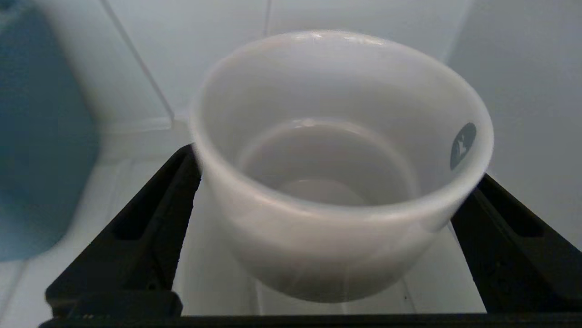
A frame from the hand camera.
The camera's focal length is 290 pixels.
i need the depth for the point at column 481, row 30 -> approx. 15.7 cm
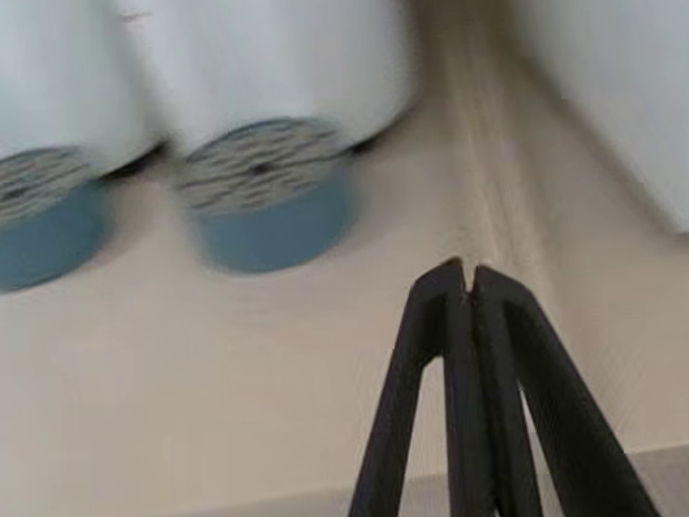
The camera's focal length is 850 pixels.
i need the depth for the point at column 30, row 379 -> approx. 54.4 cm
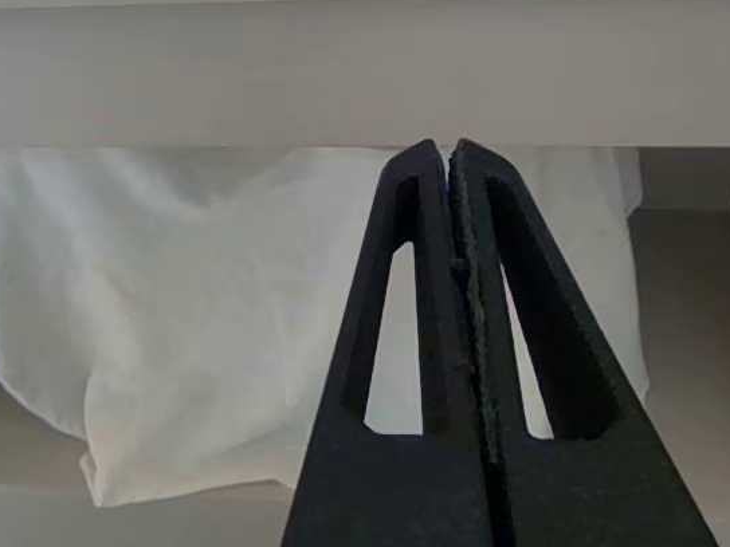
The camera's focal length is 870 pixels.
i need the depth for the point at column 4, row 119 -> approx. 43.1 cm
